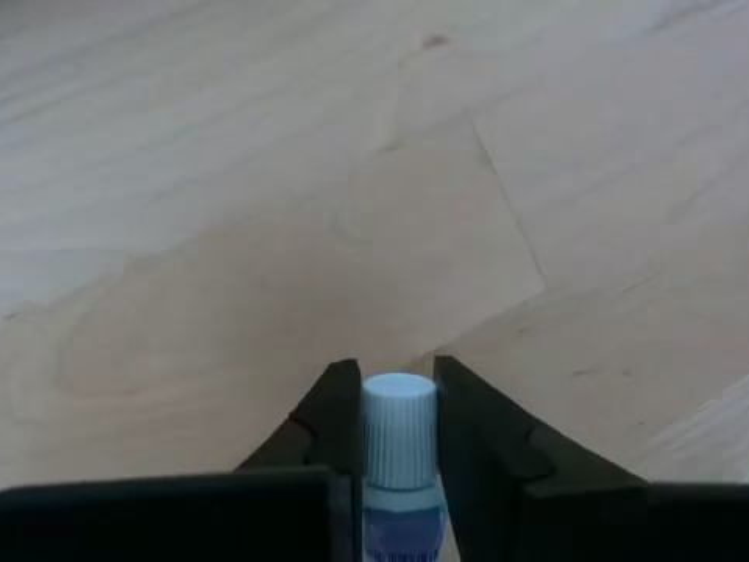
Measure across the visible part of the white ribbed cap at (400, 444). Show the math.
Actual span ~ 2.1 cm
Opposite edges: (400, 373), (400, 489)
Span in pixels = 489 - 373 = 116 px
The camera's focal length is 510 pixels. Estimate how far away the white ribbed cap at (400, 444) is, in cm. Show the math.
Depth = focal length * actual span / span in pixels = 510 * 2.1 / 116 = 9.2 cm
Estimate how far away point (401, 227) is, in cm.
11.8
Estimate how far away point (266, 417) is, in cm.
11.2
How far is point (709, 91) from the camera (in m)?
0.132
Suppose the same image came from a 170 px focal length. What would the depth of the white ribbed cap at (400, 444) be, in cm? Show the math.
Depth = focal length * actual span / span in pixels = 170 * 2.1 / 116 = 3.1 cm
